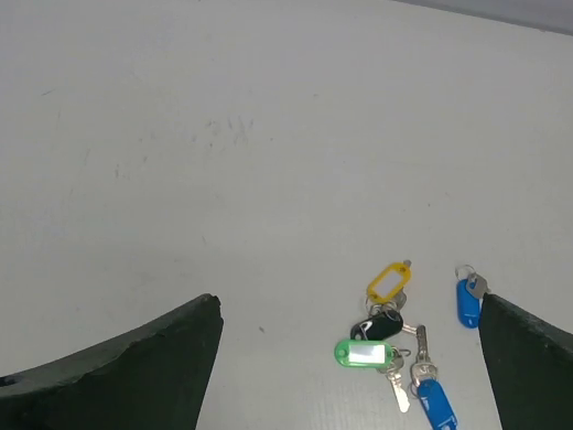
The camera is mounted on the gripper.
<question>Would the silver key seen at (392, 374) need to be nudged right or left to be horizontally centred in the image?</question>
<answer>Left</answer>
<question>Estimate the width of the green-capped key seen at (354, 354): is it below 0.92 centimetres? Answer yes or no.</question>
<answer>No</answer>
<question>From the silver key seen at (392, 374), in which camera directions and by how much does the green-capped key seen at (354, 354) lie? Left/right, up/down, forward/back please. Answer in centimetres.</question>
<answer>3.2 centimetres left, then 1.8 centimetres up, then 0.6 centimetres back</answer>
